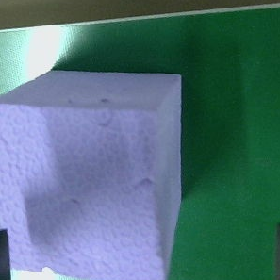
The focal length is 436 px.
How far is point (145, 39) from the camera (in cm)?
18.1
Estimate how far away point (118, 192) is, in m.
0.144
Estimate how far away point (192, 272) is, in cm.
19.1
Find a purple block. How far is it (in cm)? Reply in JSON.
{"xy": [91, 174], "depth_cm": 14.5}
